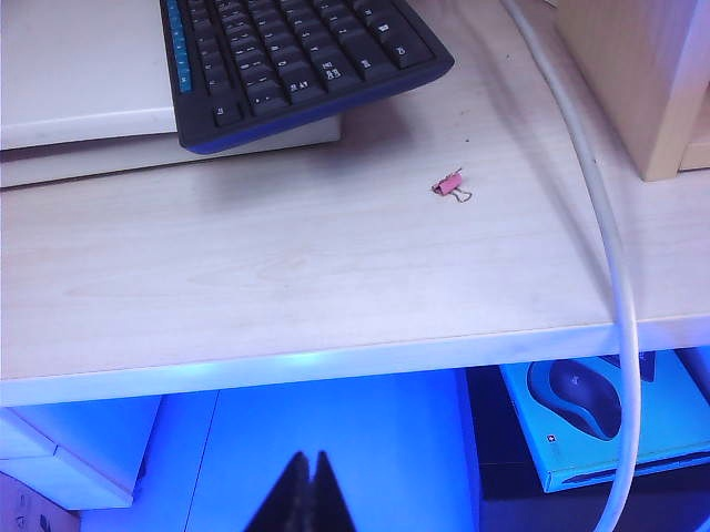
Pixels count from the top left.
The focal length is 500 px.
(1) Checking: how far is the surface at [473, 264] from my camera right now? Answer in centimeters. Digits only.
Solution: 25.3
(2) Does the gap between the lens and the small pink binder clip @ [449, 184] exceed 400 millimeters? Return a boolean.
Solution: False
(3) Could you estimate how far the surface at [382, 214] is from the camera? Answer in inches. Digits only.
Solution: 11.4
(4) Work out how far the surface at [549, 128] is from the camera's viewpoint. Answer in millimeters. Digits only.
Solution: 318
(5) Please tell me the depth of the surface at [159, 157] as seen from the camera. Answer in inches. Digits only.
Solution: 13.6
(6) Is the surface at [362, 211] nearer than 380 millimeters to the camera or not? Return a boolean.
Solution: True
